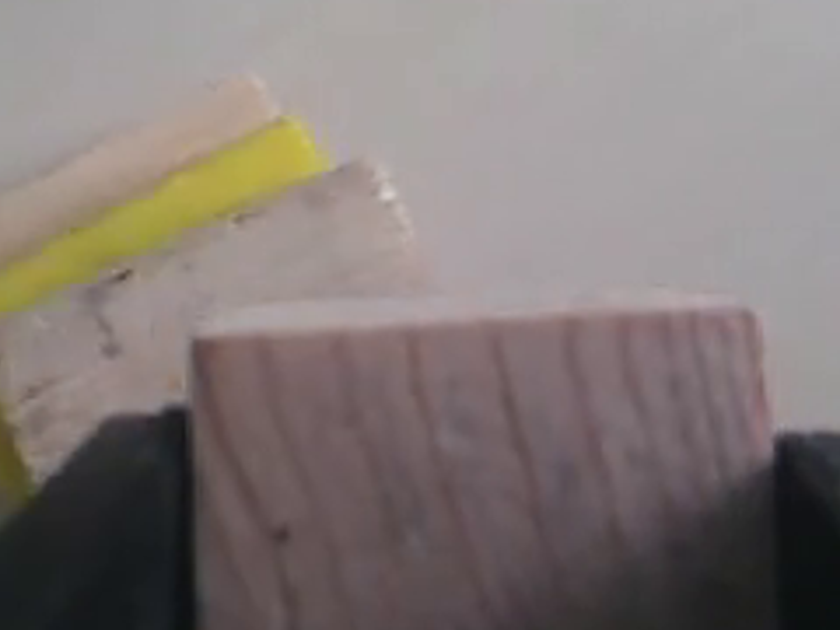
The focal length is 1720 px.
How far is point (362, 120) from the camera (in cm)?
39.4
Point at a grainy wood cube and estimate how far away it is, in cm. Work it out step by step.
Location: (484, 589)
Edge pixels: (200, 626), (770, 608)
Apparent size = √((770 - 200)² + (626 - 608)²) = 570 px
True size ≈ 3.6 cm
Distance from the camera = focal length × true size / apparent size = 1720 × 3.6 / 570 = 10.9 cm
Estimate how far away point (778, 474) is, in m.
0.114
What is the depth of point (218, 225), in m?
0.194
